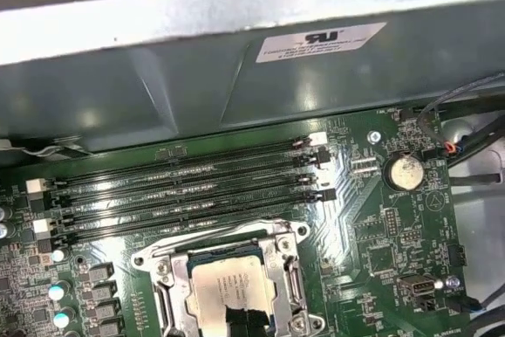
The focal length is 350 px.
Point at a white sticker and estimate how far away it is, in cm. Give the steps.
Location: (284, 47)
Endpoints: (260, 50), (374, 34)
Apparent span = √((374 − 260)² + (50 − 34)²) = 115 px
True span ≈ 3.0 cm
Distance from the camera = focal length × true span ÷ apparent span = 350 × 3.0 ÷ 115 = 9.1 cm
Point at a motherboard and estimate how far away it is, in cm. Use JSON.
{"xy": [95, 262], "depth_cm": 19.4}
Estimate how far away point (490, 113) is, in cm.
23.0
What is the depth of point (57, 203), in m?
0.180
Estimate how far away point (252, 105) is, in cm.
15.0
